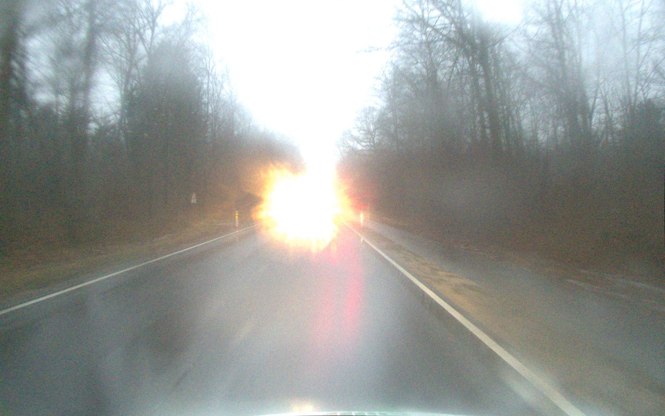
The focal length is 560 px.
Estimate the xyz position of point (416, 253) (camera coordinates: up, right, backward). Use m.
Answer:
(-1.51, 2.53, -18.09)

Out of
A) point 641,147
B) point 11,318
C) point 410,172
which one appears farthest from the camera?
point 410,172

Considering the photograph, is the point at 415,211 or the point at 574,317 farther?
the point at 415,211

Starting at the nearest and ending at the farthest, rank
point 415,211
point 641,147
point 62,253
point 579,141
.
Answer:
point 641,147 < point 579,141 < point 62,253 < point 415,211

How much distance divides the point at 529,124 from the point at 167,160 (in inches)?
1599

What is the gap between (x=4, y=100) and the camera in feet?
69.0

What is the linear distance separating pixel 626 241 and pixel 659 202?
2290mm

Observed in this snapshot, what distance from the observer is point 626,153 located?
15060 millimetres

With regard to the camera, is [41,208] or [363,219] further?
[363,219]

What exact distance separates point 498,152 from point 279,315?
24.6m

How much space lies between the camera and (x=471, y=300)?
943 centimetres

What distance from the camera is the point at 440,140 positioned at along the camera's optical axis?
3692cm

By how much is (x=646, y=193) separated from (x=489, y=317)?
12.1m

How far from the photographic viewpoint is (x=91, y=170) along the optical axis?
96.2 feet

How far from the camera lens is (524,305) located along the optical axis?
9.11 meters

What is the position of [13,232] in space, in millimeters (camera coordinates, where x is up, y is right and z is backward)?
(-1031, -12567, -21662)

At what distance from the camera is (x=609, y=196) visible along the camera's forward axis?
1948 cm

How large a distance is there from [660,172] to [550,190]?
9.75m

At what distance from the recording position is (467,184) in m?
34.4

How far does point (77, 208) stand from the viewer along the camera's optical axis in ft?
95.7

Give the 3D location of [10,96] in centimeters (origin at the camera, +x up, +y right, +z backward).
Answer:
(392, -1249, -2133)

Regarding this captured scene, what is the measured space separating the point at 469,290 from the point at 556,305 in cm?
172

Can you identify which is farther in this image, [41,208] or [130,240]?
[130,240]
